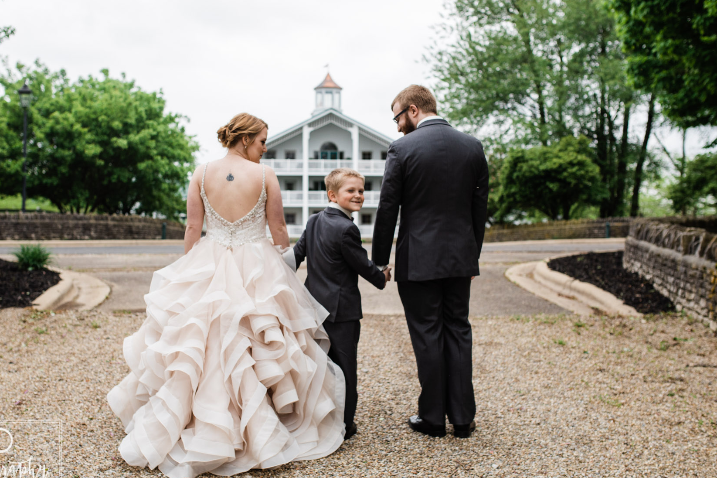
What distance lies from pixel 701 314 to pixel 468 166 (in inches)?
190

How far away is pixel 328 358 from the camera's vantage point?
3377 millimetres

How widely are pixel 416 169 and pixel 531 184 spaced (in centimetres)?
2229

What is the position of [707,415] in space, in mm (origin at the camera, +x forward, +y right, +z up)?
(4049, 2412, -1224)

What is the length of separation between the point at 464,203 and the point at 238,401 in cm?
172

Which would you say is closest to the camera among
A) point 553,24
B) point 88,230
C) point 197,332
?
point 197,332

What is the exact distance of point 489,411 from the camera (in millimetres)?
4052

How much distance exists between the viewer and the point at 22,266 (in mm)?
8974

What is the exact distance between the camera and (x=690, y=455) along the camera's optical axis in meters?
3.37

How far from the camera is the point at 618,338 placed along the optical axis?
6.21 meters

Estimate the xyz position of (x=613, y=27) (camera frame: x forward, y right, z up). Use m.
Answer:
(24.72, 10.98, 9.13)

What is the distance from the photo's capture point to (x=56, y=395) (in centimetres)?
415

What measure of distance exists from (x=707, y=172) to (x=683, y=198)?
1.40m

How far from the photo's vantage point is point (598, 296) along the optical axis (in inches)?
321

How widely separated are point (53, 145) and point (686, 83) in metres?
25.2

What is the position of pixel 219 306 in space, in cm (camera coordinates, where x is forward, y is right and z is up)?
(308, -77, -37)

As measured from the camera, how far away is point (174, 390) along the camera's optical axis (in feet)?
9.78

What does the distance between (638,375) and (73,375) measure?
479cm

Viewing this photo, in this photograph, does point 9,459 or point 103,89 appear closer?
point 9,459

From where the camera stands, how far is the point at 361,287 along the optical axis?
30.4 feet

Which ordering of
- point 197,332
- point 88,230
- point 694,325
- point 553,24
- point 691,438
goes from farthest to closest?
1. point 553,24
2. point 88,230
3. point 694,325
4. point 691,438
5. point 197,332

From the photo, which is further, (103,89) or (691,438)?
(103,89)
